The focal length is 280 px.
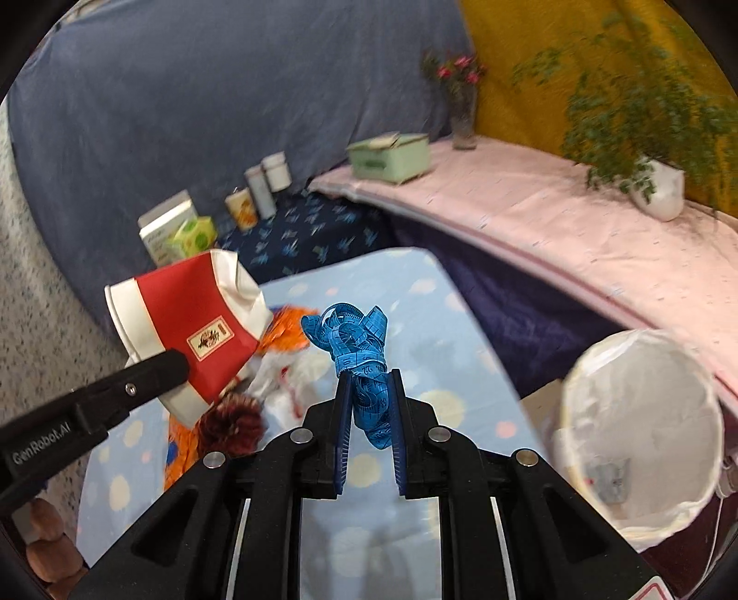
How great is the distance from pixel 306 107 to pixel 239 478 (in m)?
1.080

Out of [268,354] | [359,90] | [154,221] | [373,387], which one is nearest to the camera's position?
[373,387]

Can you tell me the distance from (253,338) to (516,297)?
0.639 metres

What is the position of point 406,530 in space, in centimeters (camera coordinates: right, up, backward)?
(2.9, -18.2, -18.3)

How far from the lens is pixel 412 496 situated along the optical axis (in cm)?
6.6

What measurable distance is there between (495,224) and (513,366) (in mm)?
482

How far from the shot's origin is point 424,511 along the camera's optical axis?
19.3cm

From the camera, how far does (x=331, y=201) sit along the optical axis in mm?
911

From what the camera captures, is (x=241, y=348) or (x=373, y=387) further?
(x=241, y=348)

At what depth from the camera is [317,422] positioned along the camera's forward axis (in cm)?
8.9

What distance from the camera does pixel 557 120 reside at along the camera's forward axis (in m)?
0.663

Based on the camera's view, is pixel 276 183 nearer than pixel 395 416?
No

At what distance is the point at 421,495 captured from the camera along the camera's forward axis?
2.59 inches

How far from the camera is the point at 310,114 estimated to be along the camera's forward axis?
0.828 metres

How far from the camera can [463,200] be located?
20.76 inches

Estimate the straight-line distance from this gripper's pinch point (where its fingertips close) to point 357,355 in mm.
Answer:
18

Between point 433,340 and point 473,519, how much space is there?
294 millimetres

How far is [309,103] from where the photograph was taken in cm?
79.8

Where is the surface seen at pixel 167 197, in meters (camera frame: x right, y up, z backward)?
(-0.689, 0.382, -0.732)

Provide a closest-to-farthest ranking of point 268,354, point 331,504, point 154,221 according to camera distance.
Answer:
point 331,504, point 268,354, point 154,221

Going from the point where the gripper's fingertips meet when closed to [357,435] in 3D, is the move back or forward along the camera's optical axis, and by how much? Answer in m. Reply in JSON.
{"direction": "forward", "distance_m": 0.134}

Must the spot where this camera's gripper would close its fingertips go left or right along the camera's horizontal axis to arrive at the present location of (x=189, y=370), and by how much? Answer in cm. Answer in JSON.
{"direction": "left", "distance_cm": 9.5}

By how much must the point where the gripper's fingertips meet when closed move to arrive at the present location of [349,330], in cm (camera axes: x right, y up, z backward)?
(-1.2, 2.6, -1.6)

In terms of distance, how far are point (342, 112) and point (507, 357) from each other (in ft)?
3.295

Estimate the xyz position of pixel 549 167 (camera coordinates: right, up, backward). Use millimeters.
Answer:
(546, 436, -672)

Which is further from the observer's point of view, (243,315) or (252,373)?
(252,373)

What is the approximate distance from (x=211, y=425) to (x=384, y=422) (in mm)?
232
